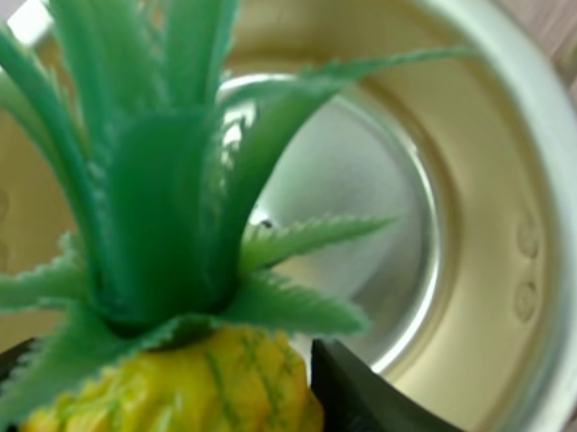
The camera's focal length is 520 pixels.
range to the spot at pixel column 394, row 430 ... 7.3 centimetres
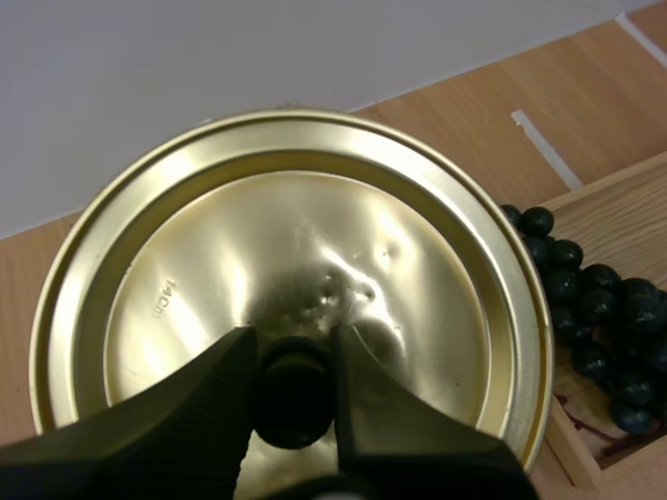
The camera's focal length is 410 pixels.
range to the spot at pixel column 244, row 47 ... 32.5 centimetres
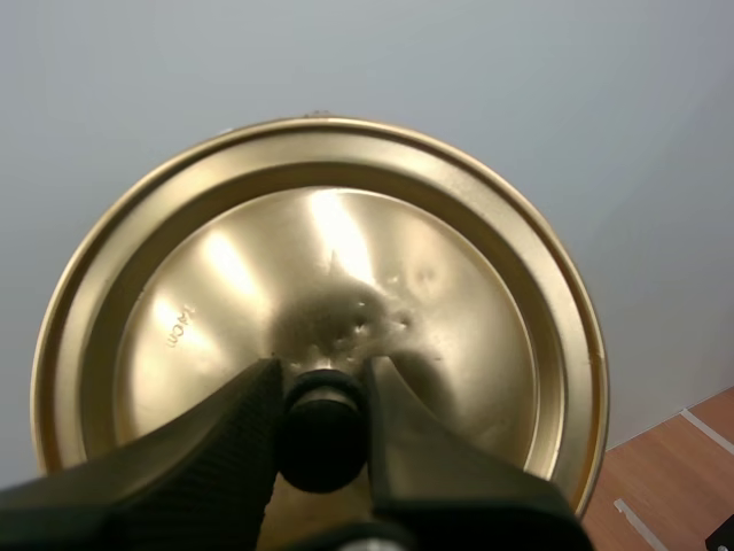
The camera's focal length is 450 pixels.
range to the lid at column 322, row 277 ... 15.0 centimetres
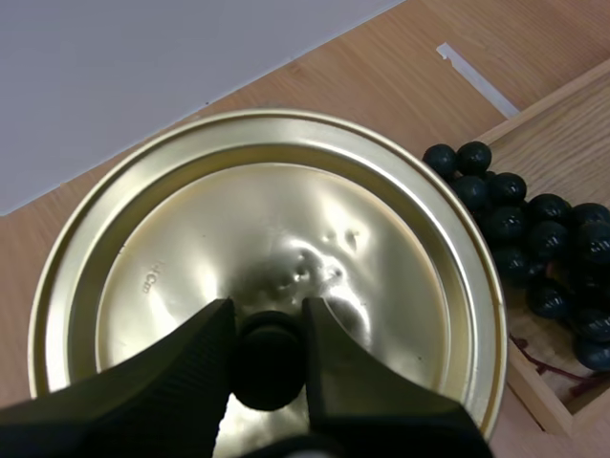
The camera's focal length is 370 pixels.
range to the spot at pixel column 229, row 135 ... 15.1 centimetres
